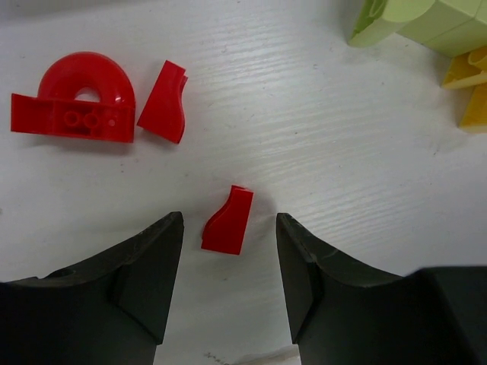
**Question:** What's the lateral misalignment of the light green brick at (447,14) relative to the jaws? No need to be exact.
**Answer:** My estimate is 4 inches right.

**Question:** distance camera the light green brick at (447,14)
No need to be exact.
**Answer:** Depth: 5 inches.

**Question:** how much further does the gripper need to advance to be level with the green lego at (383,17)
No need to be exact.
**Answer:** 2 inches or so.

**Question:** Is the green lego at (383,17) leftward or rightward of the gripper?
**Answer:** Right, judging by the image.

